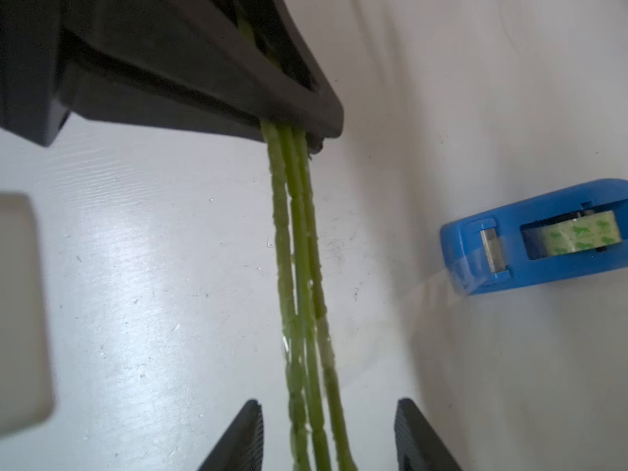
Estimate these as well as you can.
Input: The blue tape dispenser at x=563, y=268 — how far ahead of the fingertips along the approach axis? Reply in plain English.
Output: That'd be 3.9 inches.
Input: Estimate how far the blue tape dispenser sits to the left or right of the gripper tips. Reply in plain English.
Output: My estimate is 5.7 inches to the right.
